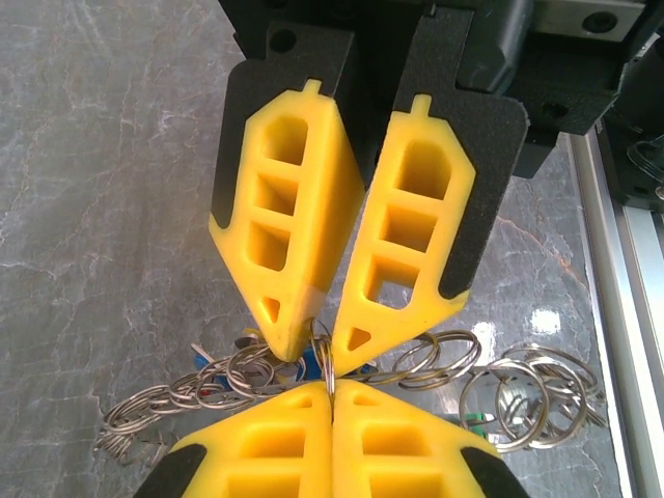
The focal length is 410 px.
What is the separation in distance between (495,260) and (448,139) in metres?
0.22

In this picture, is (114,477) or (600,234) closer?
(114,477)

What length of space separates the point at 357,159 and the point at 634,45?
6.5 cm

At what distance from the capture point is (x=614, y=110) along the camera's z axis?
0.35 m

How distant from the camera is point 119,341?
0.23m

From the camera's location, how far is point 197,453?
0.203 feet

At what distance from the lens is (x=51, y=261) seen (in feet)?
0.84

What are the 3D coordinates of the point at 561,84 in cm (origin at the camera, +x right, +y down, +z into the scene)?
(5.6, -3.9, 9.6)

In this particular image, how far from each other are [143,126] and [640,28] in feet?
1.06

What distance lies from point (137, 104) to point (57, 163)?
0.08 metres

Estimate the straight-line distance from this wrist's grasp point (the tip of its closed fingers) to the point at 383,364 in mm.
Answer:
149

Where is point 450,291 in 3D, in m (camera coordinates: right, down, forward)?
(0.025, 0.008, 0.083)

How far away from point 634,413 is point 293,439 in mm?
255

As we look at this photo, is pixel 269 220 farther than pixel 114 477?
No

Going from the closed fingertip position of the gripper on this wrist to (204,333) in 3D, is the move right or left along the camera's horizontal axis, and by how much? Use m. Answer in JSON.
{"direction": "left", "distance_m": 0.073}

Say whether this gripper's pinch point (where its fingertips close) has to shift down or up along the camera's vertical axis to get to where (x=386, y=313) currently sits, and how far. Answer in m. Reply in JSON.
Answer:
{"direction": "up", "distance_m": 0.021}

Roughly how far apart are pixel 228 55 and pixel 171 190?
16.4 cm

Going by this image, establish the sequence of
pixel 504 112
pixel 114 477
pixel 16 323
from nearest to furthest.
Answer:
pixel 504 112
pixel 114 477
pixel 16 323

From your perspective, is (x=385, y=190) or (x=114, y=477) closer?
(x=385, y=190)

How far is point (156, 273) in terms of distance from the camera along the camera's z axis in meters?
0.26

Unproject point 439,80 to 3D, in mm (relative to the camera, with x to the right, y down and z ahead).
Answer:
(22, -33, 80)

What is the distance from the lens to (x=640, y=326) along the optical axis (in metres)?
0.27

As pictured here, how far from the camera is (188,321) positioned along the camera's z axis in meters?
0.24

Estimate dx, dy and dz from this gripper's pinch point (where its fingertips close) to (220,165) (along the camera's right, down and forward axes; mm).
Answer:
(-26, -55, 3)

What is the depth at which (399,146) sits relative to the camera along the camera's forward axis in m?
0.08

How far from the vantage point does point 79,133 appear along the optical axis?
12.31 inches

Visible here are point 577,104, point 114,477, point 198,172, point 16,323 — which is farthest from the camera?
point 198,172
